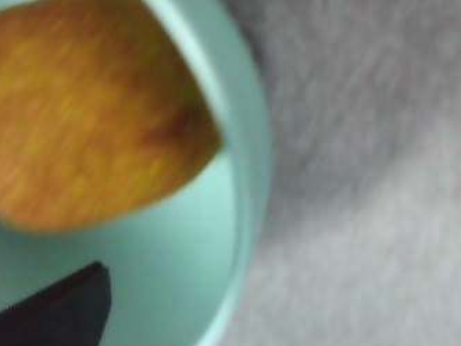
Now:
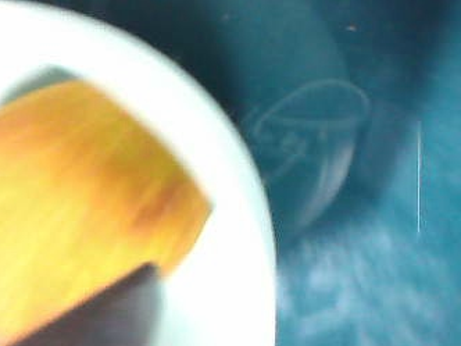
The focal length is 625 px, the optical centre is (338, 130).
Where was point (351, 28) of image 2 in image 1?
out of view
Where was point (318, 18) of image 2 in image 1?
out of view
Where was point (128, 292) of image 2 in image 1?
on the gripper
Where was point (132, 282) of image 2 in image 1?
on the gripper
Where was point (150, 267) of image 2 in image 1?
on the gripper
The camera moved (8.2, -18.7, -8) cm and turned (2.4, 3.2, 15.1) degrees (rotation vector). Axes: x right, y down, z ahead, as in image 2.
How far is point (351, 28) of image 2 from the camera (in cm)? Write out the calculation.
In image 1: out of view, so can't triangulate
Depth ≈ 15.0 cm
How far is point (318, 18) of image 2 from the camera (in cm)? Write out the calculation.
In image 1: out of view, so can't triangulate
Depth ≈ 15.0 cm
